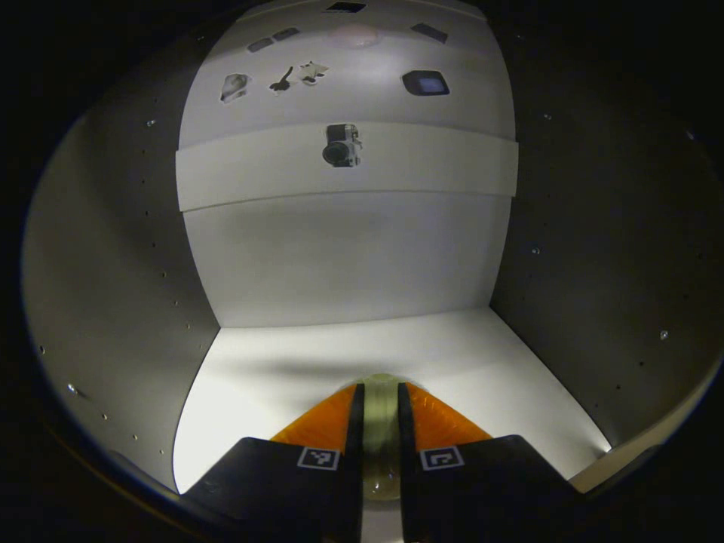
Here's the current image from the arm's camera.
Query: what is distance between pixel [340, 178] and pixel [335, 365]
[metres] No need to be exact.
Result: 0.21 metres
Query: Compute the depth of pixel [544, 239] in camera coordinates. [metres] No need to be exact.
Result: 0.20 metres
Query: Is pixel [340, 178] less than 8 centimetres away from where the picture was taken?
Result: No
